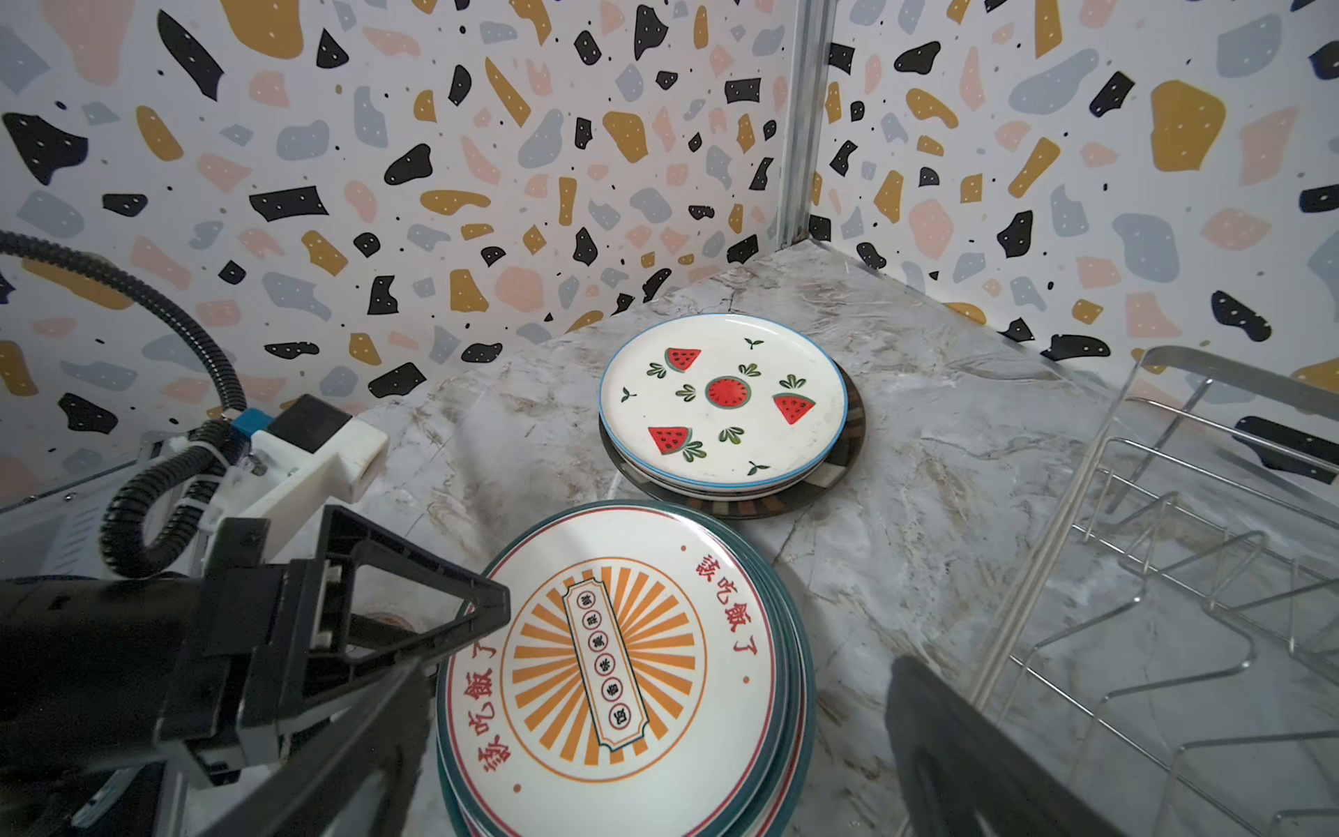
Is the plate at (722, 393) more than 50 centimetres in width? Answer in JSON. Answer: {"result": false}
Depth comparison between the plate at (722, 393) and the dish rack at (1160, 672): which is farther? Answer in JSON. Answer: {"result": "plate"}
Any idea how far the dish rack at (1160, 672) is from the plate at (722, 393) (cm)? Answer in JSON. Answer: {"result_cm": 31.0}
